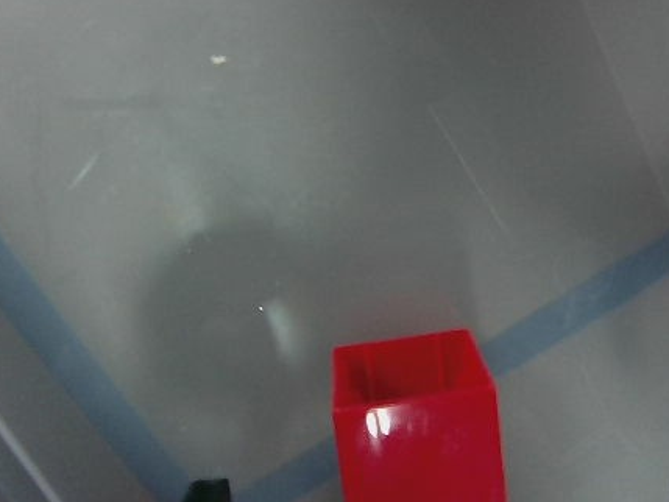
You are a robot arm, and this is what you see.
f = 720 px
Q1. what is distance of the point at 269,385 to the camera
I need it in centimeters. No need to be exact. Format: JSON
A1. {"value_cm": 17}

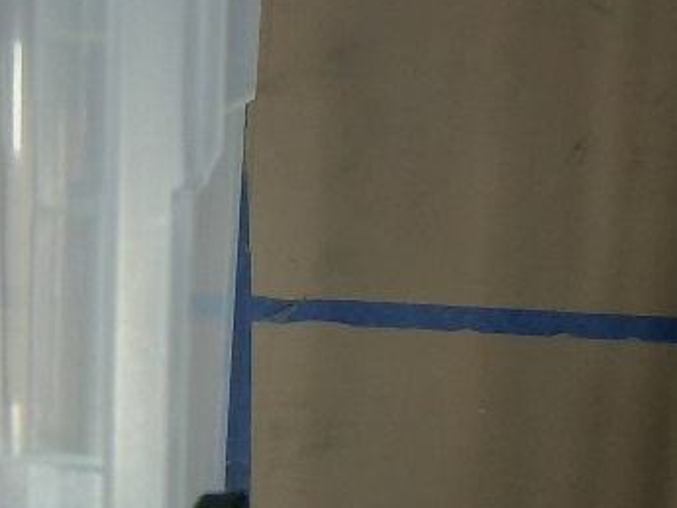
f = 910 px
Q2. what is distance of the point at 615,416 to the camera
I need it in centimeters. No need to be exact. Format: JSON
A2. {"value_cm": 33}

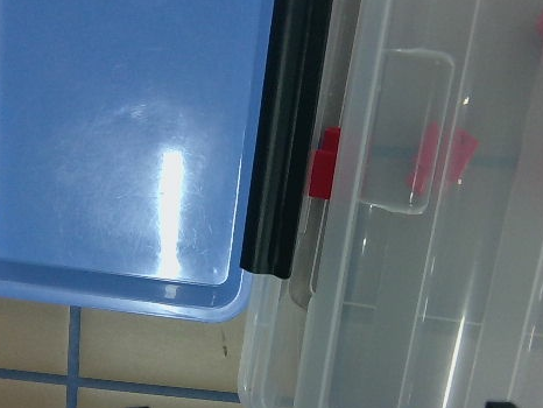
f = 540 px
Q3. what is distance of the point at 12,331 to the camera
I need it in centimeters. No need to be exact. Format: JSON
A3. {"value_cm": 49}

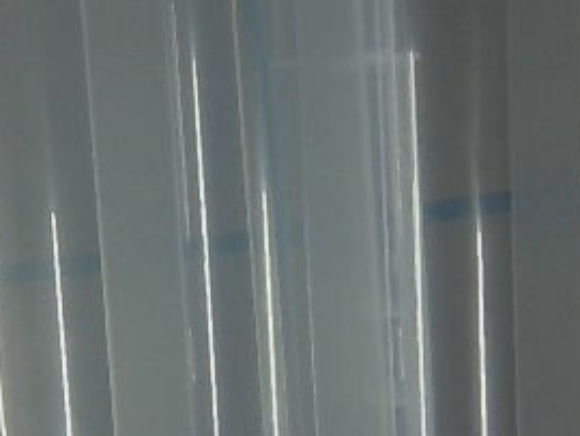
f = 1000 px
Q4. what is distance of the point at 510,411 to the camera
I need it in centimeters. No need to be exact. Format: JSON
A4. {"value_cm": 49}

